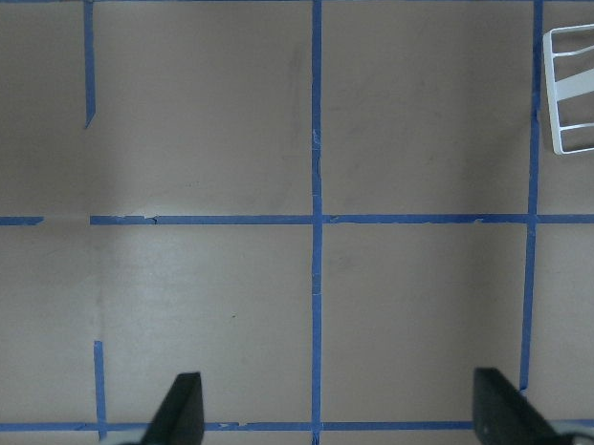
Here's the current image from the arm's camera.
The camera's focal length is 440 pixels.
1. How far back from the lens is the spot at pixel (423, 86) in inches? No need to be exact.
approximately 19 inches
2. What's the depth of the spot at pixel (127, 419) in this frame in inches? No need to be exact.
approximately 20 inches
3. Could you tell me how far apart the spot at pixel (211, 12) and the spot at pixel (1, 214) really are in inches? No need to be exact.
approximately 13 inches
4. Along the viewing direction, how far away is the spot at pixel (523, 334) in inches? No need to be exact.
approximately 20 inches
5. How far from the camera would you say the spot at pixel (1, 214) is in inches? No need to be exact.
approximately 19 inches
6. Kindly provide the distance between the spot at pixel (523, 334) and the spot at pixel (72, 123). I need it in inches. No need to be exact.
approximately 22 inches
